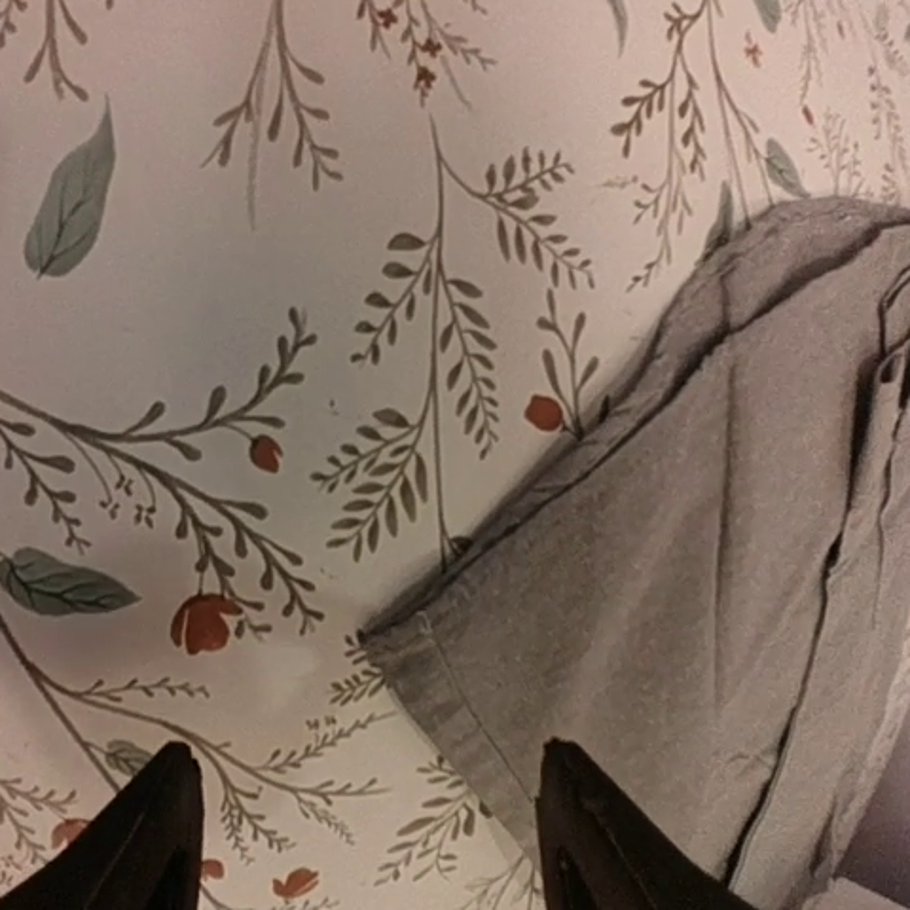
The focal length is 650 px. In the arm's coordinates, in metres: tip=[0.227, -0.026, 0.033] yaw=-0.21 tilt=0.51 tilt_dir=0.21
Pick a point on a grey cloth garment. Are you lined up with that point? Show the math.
Grey cloth garment: at (683, 605)
Going straight down, the gripper lands at: (297, 677)
Gap right in the image ≈ 0.120 m
Gap up in the image ≈ -0.016 m, after correcting for the viewing angle (in raw pixels, the point is above the landing spot)
Image right, in the arm's axes = (cos(yaw), sin(yaw)) = (cos(-0.21), sin(-0.21)) = (0.978, -0.208)
Image up, in the arm's axes = (-sin(yaw), cos(yaw)) = (0.208, 0.978)
Move = gap right × image right + gap up × image up = 0.120 × (0.978, -0.208) + (-0.016) × (0.208, 0.978) = (0.114, -0.041) m
Target = tip + move = (0.227, -0.026) + (0.114, -0.041) = (0.341, -0.067) m
Length of the move = √(0.114² + (-0.041)²) = 0.121 m
Lined up (within 0.02 m)? 0.121 ≥ 0.02, so no
